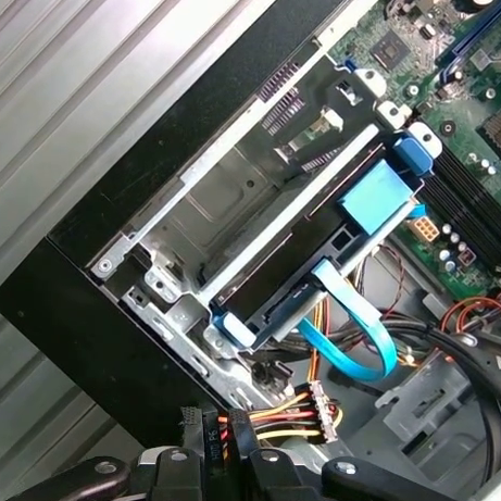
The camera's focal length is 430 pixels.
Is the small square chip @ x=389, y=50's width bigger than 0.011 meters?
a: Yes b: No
a
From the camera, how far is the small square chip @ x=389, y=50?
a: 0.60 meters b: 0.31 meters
b
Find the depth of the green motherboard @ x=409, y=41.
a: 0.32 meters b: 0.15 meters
a
